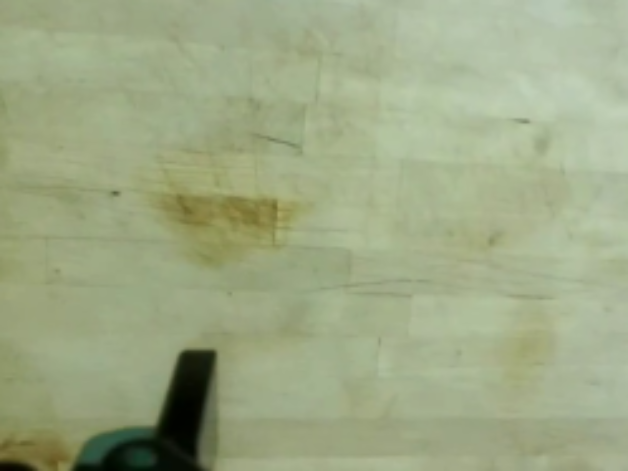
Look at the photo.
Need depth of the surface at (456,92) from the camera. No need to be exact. 0.40 meters.
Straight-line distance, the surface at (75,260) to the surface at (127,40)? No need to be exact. 0.10 meters.
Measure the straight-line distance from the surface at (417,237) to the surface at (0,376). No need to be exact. 0.22 meters.
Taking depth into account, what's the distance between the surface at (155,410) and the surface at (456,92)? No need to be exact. 0.22 meters.
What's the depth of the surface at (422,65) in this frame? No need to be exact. 0.39 meters.
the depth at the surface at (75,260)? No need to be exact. 0.38 meters.
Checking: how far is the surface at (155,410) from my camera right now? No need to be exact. 0.40 meters.
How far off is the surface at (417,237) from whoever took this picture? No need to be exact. 0.41 meters.
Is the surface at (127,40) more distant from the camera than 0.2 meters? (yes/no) Yes.
